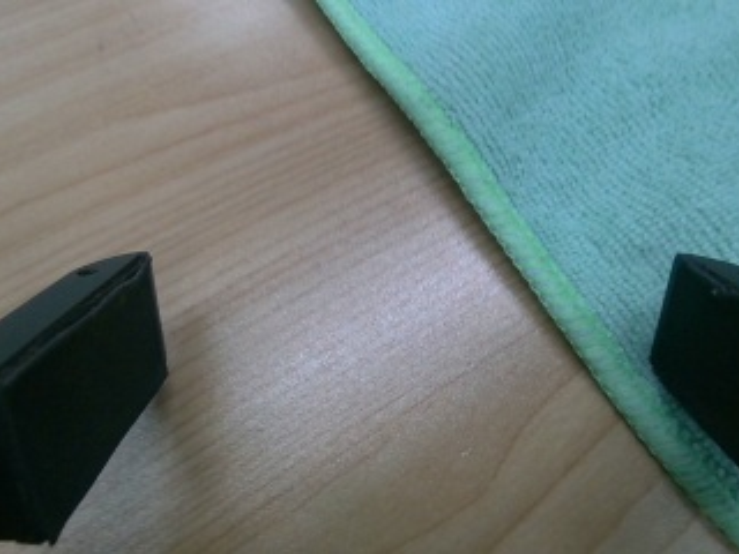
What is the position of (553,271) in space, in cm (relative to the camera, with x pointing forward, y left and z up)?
(10.4, -3.8, 0.1)

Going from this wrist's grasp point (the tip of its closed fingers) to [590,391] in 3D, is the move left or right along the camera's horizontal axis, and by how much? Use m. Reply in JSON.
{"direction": "right", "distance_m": 0.032}

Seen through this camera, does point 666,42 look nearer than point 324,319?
No

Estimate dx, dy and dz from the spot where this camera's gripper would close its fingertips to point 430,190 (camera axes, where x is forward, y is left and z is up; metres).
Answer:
(0.000, -0.003, 0.027)

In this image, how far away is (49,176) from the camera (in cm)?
11.6

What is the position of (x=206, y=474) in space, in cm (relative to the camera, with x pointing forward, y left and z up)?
(9.2, 3.0, -3.6)

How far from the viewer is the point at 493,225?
108mm

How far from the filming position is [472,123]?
0.117 meters

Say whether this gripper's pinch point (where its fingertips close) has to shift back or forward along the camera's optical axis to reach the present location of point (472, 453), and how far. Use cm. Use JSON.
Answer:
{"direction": "back", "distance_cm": 2.1}

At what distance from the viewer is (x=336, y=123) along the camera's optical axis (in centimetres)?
12.1

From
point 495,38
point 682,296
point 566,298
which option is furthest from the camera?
point 495,38

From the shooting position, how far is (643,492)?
89mm

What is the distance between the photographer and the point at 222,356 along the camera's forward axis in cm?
10.0

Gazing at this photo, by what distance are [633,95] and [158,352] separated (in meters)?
0.121

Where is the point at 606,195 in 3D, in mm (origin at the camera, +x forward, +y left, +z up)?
(111, -53, 18)

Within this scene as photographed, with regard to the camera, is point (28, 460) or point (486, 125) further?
point (486, 125)

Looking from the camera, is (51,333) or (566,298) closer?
(51,333)

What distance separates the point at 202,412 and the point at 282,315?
0.95 inches

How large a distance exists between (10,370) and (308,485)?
0.175 feet

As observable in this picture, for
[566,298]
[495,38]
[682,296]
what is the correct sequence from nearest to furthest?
1. [682,296]
2. [566,298]
3. [495,38]

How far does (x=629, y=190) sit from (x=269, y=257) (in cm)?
8.1

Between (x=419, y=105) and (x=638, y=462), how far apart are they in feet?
0.289

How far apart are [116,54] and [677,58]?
14.4cm

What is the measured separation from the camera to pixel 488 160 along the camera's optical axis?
0.374 feet

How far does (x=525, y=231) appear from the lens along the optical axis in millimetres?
107

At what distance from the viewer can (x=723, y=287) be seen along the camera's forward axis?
71 millimetres

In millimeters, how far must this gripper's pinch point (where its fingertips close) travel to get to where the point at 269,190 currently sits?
44
